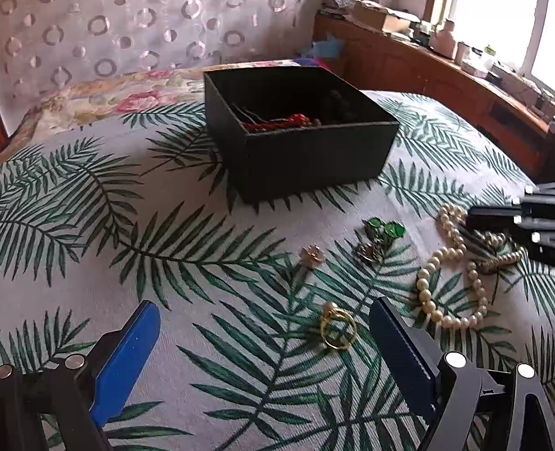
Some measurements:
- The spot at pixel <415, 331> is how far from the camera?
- around 8.4 cm
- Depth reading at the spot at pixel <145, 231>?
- around 17.3 cm
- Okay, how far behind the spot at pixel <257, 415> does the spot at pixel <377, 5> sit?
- around 122.7 cm
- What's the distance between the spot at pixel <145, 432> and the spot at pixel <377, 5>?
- around 208.3 cm
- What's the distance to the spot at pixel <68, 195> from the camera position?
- around 18.6 cm
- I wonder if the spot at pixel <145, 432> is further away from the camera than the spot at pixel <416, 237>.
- no
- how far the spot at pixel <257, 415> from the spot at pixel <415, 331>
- around 8.1 cm
